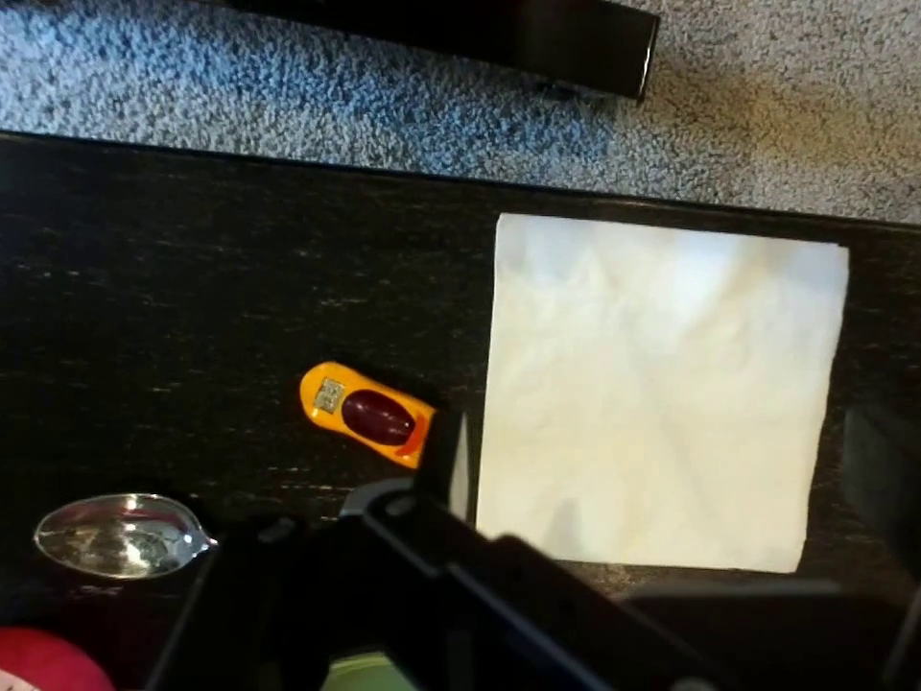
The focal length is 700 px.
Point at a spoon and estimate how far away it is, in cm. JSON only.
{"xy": [123, 536], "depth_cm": 33.1}
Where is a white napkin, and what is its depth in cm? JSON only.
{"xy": [664, 383], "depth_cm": 33.7}
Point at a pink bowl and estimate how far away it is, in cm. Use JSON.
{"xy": [12, 656], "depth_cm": 32.0}
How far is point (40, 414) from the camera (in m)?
0.333
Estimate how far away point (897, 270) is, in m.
0.334
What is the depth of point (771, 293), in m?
0.332
